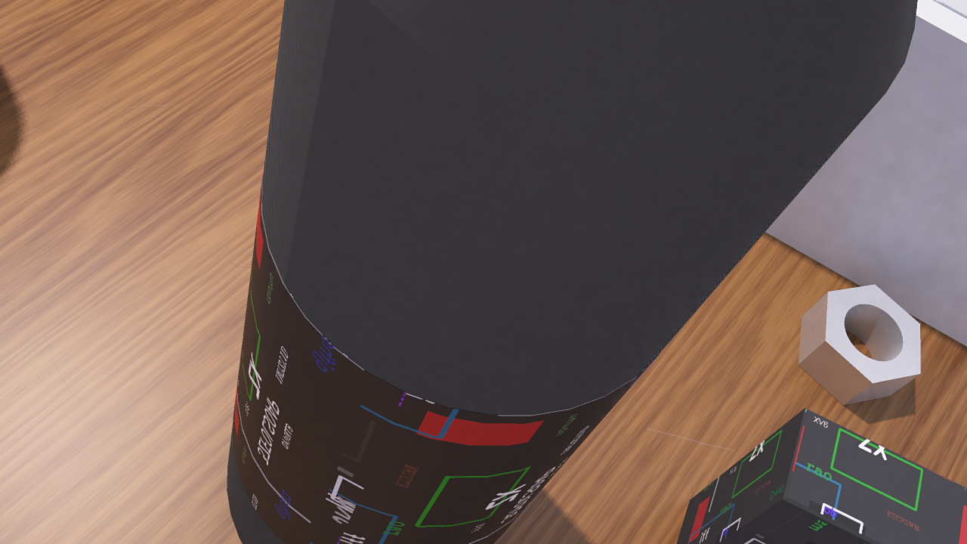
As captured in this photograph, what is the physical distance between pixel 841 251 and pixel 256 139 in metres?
0.235

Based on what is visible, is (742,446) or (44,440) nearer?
(44,440)

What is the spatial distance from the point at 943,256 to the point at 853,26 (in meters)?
0.308

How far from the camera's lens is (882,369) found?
38.5 centimetres

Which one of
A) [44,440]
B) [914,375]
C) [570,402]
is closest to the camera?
[570,402]

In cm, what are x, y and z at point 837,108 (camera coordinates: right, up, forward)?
(4.4, 2.0, 12.9)

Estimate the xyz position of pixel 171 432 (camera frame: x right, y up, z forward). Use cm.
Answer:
(-9.8, -5.0, 32.9)

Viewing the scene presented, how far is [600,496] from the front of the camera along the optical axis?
0.354 metres

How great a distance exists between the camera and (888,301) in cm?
40.3

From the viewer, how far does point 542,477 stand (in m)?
0.235

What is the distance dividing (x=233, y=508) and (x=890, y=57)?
240mm

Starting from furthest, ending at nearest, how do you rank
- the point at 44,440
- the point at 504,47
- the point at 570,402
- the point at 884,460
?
the point at 44,440
the point at 884,460
the point at 570,402
the point at 504,47

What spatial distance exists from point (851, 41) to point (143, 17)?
343mm

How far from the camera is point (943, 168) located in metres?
0.371

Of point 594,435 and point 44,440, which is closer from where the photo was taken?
point 44,440

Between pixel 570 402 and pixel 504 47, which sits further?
pixel 570 402

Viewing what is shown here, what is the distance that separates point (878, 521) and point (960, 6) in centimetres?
35.9

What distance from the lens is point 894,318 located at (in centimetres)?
39.9

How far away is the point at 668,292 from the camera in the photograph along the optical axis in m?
0.157

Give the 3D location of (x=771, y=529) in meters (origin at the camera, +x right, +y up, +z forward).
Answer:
(0.080, -0.072, 0.292)

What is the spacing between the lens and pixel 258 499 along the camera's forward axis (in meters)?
0.275

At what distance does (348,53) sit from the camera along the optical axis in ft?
0.437

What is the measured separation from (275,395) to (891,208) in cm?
26.7
